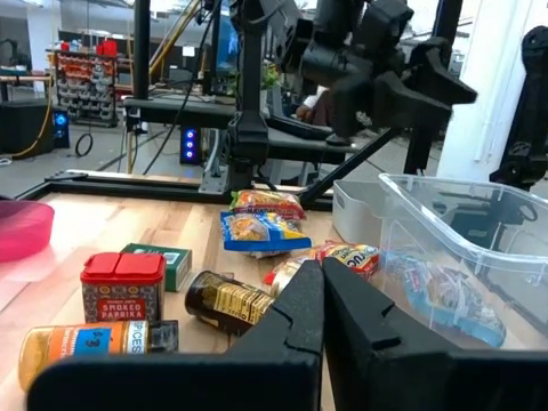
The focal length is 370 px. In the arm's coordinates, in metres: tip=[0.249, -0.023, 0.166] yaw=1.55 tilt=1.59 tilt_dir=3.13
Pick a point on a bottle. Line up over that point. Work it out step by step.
Bottle: pixel (125, 337)
Spot straight below the gripper: below the image
Gap right in the image ~ -0.120 m
Gap up in the image ~ 0.140 m
Image right, in the arm's axes = (cos(yaw), sin(yaw)) = (cos(1.55), sin(1.55)) = (0.021, 1.000)
Image up, in the arm's axes = (-sin(yaw), cos(yaw)) = (-1.000, 0.021)
Move = gap right * image right + gap up * image up = -0.120 * (0.021, 1.000) + 0.140 * (-1.000, 0.021) = (-0.143, -0.117) m
Target = tip + move = (0.249, -0.023) + (-0.143, -0.117) = (0.106, -0.140) m
Length of the move = sqrt((-0.143)**2 + (-0.117)**2) = 0.185 m
Lined up before moving (within 0.02 m)? 0.185 >= 0.02, so no
